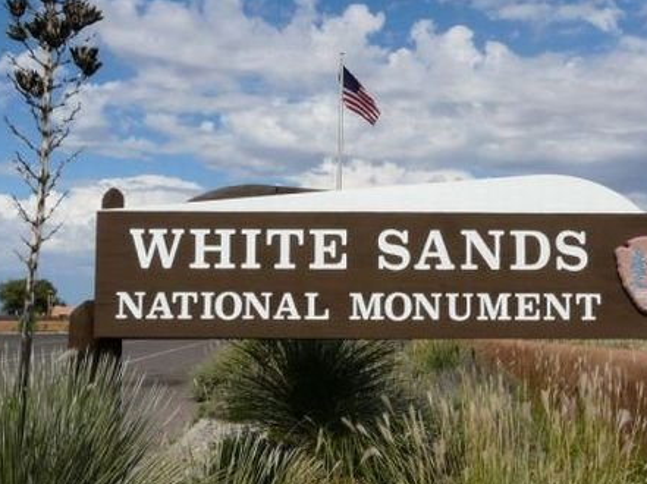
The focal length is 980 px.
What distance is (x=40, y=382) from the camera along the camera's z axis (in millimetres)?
4264

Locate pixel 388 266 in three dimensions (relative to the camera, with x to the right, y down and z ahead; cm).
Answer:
(40, 15, 613)

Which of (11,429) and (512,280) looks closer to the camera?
(11,429)

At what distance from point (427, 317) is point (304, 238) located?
916 millimetres

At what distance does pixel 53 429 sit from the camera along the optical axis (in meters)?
3.85

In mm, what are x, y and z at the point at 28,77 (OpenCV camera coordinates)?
(-3945, -2208, 13450)

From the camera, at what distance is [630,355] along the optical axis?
8.53 meters

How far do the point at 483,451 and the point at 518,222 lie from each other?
194 cm

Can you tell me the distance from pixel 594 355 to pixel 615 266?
3.13m

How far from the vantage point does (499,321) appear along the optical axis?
6074 millimetres

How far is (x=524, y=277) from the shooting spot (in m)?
6.12

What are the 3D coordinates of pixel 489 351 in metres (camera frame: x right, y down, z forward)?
(2.52, 1.66, 14.77)

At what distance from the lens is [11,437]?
12.1ft

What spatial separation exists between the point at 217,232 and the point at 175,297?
0.48 metres

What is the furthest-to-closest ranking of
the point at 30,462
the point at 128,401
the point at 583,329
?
1. the point at 583,329
2. the point at 128,401
3. the point at 30,462

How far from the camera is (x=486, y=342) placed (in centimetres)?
1609

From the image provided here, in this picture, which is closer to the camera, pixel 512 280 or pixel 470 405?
pixel 470 405

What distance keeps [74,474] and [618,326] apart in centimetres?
366

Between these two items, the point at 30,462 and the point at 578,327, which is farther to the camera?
the point at 578,327

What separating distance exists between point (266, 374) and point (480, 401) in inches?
92.5

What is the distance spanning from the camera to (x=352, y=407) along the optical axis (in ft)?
22.9

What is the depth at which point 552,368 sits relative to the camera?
976 cm

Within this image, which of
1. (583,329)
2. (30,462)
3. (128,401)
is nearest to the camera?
(30,462)
